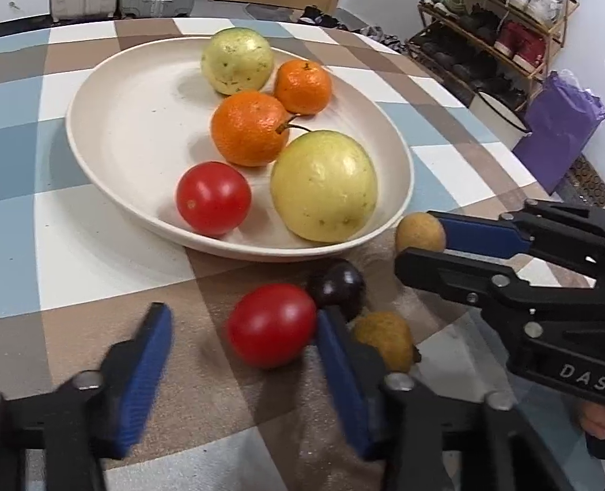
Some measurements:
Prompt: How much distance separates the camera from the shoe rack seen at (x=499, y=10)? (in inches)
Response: 44.2 inches

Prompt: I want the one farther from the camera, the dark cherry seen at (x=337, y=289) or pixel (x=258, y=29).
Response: pixel (x=258, y=29)

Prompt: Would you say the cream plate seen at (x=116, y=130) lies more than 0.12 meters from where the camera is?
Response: yes

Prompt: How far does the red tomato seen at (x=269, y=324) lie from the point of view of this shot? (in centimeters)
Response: 11.2 centimeters

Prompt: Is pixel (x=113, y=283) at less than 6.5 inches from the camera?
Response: yes

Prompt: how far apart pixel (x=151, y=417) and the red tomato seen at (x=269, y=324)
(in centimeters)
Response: 5.3 centimeters

